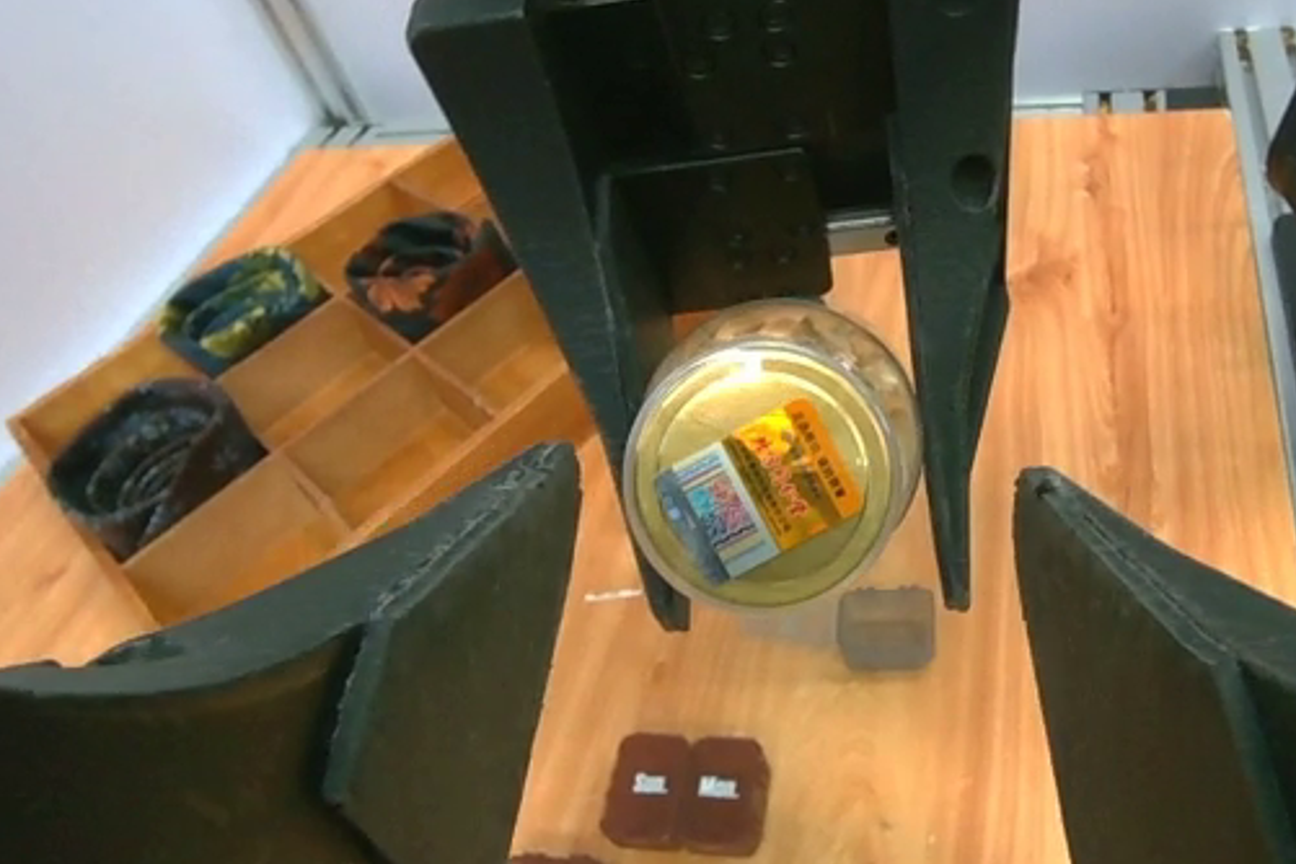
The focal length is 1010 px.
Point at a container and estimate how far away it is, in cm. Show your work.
Position in the image: (684, 787)
Edges: (609, 786), (766, 800)
Size in the image = √((766 − 609)² + (800 − 786)²) = 158 px
Actual size ≈ 5.9 cm
Depth = focal length × actual size ÷ size in the image = 1010 × 5.9 ÷ 158 = 37.7 cm
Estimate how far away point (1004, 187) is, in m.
0.178
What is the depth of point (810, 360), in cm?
14.6
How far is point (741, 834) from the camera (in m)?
0.355
